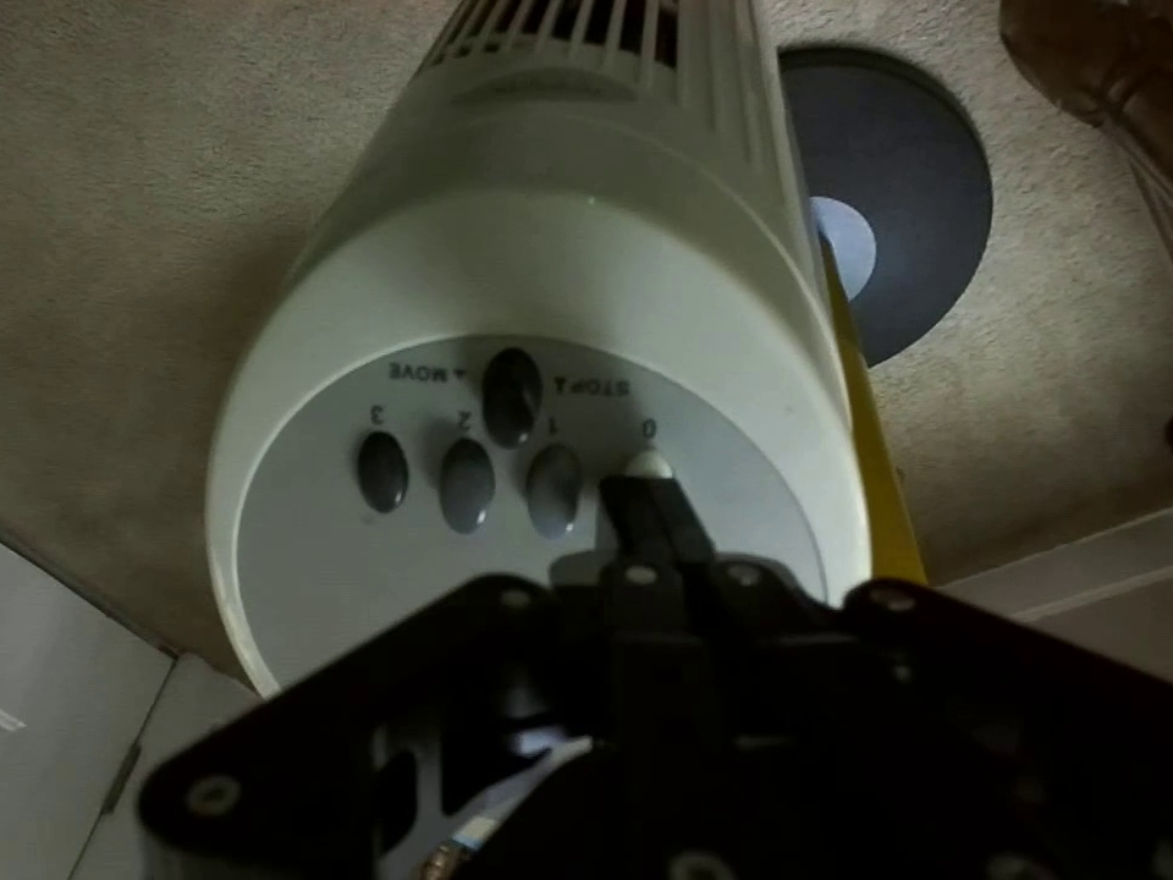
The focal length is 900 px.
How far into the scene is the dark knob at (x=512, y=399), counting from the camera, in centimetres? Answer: Roughly 16.2 cm.
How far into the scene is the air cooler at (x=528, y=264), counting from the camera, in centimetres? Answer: Roughly 15.8 cm.
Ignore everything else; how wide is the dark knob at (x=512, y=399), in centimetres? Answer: Roughly 1.1 cm.
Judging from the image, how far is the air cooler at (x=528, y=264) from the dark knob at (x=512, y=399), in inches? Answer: Roughly 0.9 in.
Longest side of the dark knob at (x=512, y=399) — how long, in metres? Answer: Roughly 0.018 m.
